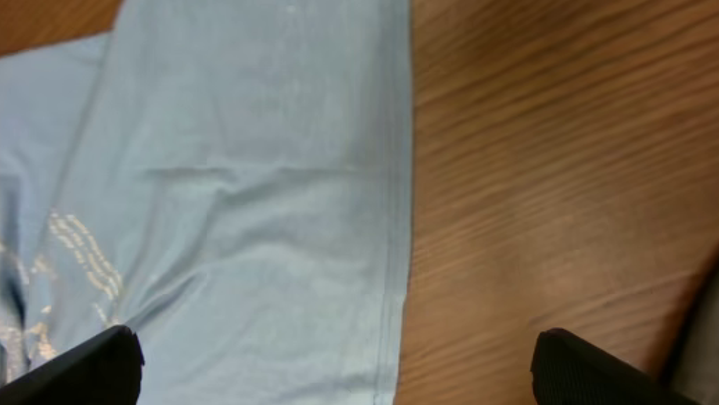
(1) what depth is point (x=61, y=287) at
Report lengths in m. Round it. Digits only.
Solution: 0.37
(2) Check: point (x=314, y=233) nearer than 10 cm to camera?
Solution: Nope.
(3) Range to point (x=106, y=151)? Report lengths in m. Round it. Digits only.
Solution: 0.30
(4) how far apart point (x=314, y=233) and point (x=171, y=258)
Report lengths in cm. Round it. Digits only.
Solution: 12
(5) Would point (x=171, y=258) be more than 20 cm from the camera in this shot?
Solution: Yep.
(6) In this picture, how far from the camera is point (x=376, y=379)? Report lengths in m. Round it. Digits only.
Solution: 0.36
